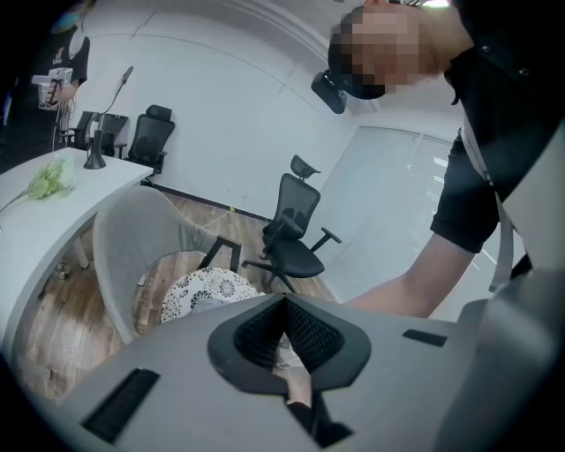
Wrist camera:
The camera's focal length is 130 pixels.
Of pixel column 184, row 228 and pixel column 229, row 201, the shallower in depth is pixel column 184, row 228.
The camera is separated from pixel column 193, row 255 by 109 cm.
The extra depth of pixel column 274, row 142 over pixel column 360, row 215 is 24 cm.
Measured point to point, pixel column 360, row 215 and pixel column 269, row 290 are 141 cm apart.
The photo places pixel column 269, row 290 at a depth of 119 cm.
